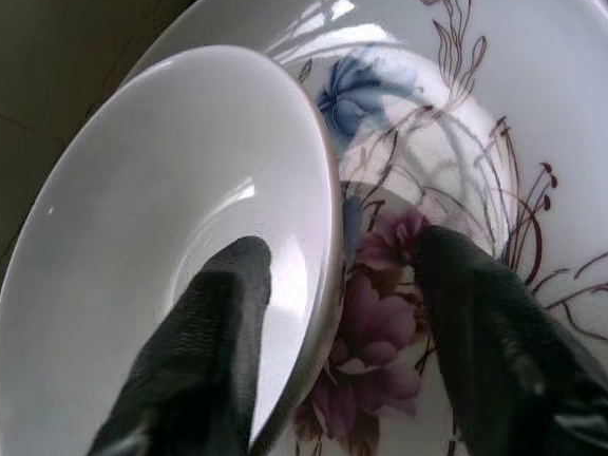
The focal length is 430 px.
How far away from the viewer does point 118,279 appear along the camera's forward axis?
171mm

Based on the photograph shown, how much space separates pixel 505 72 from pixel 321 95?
0.064m

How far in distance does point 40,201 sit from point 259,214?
0.288ft

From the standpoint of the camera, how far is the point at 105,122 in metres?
0.161

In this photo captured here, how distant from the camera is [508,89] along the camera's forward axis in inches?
4.41

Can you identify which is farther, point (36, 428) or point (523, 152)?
point (36, 428)

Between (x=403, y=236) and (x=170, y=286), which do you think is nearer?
(x=403, y=236)

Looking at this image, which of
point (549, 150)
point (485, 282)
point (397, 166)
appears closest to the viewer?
point (485, 282)

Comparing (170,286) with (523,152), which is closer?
(523,152)

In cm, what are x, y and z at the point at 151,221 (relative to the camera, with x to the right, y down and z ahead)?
(-6.1, -0.3, 17.2)

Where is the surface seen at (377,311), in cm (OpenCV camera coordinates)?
(2.1, 2.4, 12.3)

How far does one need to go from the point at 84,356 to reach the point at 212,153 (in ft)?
0.295

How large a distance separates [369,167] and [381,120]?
0.054 ft

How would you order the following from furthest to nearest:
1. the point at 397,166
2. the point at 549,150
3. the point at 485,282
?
the point at 397,166
the point at 549,150
the point at 485,282

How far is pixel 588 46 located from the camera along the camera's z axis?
0.303 ft

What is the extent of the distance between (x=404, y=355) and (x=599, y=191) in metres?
0.061

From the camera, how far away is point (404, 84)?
0.137m

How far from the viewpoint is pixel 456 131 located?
0.124m

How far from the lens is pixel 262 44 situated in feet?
0.544

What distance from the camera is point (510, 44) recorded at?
0.362ft

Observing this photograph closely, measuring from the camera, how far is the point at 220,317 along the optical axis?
0.224 feet

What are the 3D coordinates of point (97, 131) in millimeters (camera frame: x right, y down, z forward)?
(-78, -37, 161)

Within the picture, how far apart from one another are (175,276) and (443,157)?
0.355 ft
